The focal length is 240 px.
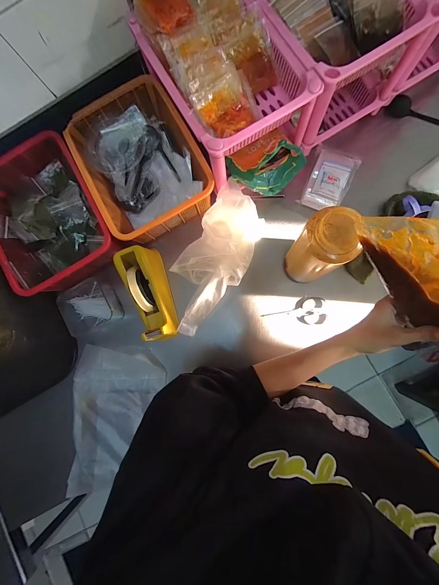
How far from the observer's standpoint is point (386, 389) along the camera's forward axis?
4.160 ft

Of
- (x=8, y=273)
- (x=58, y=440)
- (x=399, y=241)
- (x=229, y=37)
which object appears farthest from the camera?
(x=58, y=440)

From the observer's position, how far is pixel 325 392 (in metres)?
0.375

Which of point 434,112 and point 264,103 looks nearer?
point 264,103

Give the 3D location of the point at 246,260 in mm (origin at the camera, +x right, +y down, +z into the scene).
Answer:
(55, -65, 480)

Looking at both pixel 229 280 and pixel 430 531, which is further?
pixel 229 280

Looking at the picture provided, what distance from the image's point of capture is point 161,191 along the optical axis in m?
0.520

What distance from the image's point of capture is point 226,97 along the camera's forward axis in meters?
0.378

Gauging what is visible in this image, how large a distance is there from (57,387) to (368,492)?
25.75 inches

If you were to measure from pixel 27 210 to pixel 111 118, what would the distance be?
27.7 cm

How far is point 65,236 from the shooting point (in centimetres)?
54.7

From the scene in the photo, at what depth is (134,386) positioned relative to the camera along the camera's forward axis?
0.524 m

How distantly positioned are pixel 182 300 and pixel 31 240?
361mm

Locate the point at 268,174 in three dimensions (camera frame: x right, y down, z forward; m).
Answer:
(0.097, -0.232, 0.475)

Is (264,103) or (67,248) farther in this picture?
(67,248)

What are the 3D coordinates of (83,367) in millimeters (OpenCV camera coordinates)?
(-296, 163, 525)

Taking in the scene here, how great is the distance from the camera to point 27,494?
58.2cm

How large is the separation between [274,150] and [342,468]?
0.449 metres

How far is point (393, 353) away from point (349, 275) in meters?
1.043

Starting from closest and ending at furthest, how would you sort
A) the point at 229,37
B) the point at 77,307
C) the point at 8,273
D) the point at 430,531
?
1. the point at 430,531
2. the point at 229,37
3. the point at 8,273
4. the point at 77,307

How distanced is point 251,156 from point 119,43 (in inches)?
12.38

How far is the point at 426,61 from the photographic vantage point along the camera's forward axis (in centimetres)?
53.8

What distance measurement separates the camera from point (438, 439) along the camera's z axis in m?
1.209
